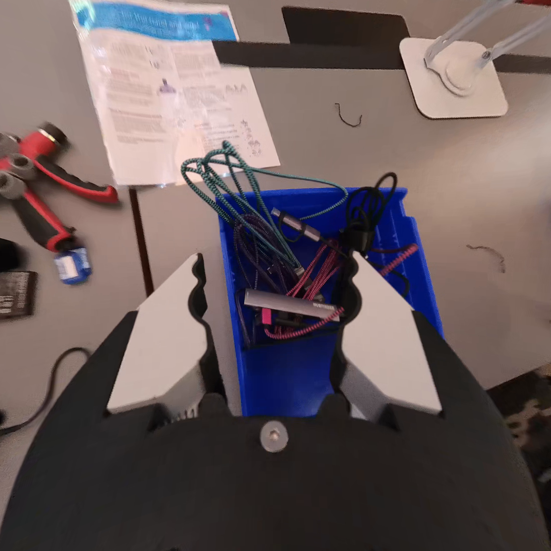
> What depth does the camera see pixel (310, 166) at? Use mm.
357
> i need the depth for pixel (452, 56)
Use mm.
454
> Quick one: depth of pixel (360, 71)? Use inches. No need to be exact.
16
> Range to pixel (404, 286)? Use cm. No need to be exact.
27
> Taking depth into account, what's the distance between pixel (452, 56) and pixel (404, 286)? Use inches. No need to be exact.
20
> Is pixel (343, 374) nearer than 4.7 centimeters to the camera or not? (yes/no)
no
